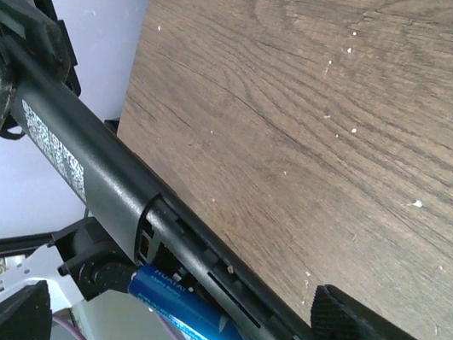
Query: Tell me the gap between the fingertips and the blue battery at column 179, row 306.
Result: Right now, the blue battery at column 179, row 306 is 0.5 inches from the gripper tips.
